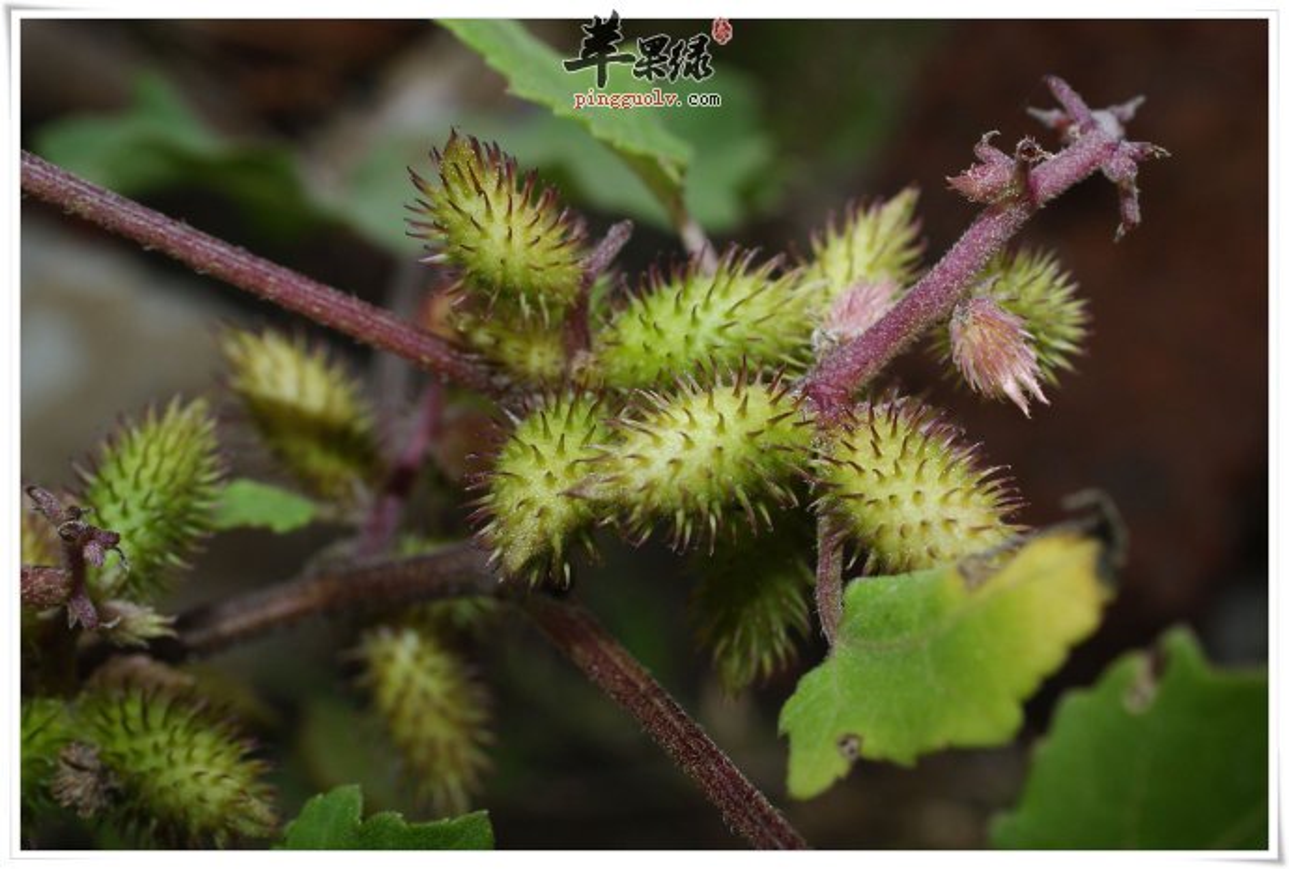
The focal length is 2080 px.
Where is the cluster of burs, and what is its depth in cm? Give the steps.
Location: (725, 387)
Endpoints: (456, 331), (1045, 398)
Size in the image = √((1045 - 456)² + (398 - 331)²) = 593 px
Actual size ≈ 4.2 cm
Distance = focal length · actual size / size in the image = 2080 · 4.2 / 593 = 14.7 cm
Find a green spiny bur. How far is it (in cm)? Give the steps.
Location: (705, 324)
Endpoints: (594, 350), (811, 299)
Size in the image = √((811 - 594)² + (350 - 299)²) = 223 px
Actual size ≈ 1.6 cm
Distance = focal length · actual size / size in the image = 2080 · 1.6 / 223 = 14.9 cm
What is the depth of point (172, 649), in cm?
16.9
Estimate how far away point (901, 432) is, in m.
0.142
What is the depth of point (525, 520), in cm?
14.2
